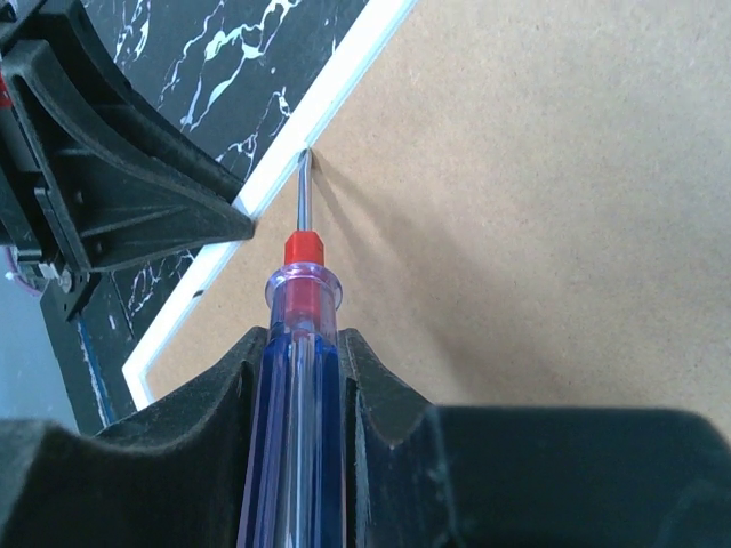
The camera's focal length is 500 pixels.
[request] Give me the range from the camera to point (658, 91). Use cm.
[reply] 14.9 cm
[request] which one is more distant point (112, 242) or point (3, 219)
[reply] point (112, 242)
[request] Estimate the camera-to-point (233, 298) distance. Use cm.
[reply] 26.4 cm
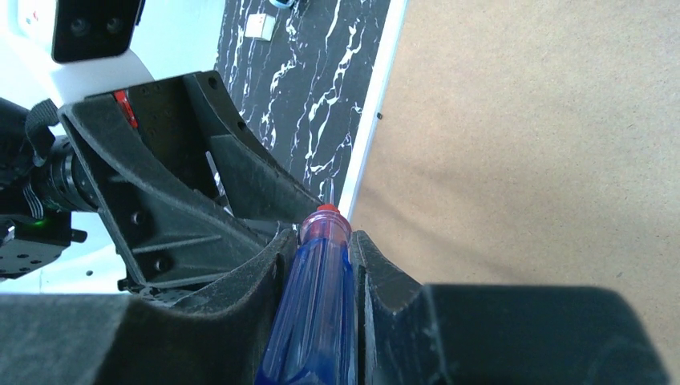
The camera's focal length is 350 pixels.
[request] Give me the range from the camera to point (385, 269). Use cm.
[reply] 9.7 cm
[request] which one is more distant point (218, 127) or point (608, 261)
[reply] point (218, 127)
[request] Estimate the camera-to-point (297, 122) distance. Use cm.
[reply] 41.6 cm
